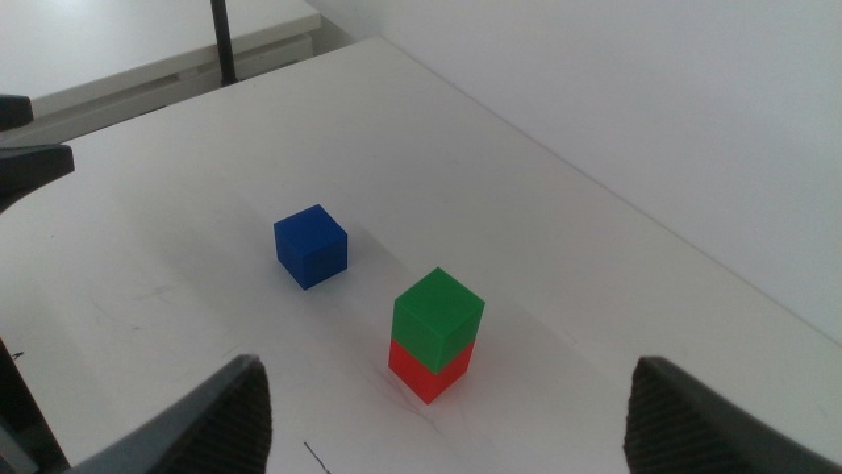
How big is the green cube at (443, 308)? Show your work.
Real size ≈ 6.6 cm
Endpoints: (408, 350), (463, 286)
Size in pixels = √((463 - 408)² + (350 - 286)²) = 84 px
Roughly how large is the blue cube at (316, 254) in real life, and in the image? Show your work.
Real size ≈ 6.7 cm
Endpoints: (296, 215), (328, 277)
Size in pixels = √((328 - 296)² + (277 - 215)²) = 70 px
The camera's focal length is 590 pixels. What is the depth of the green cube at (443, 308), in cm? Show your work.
Depth = focal length × real size / size in pixels = 590 × 6.6 / 84 = 46.4 cm
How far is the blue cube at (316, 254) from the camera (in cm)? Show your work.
Depth = focal length × real size / size in pixels = 590 × 6.7 / 70 = 56.5 cm
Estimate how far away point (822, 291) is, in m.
0.568
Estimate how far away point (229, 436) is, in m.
0.095
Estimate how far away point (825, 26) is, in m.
0.474
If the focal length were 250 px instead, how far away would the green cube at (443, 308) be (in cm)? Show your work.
Depth = focal length × real size / size in pixels = 250 × 6.6 / 84 = 19.6 cm
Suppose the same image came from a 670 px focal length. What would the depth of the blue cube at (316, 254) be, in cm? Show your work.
Depth = focal length × real size / size in pixels = 670 × 6.7 / 70 = 64.1 cm
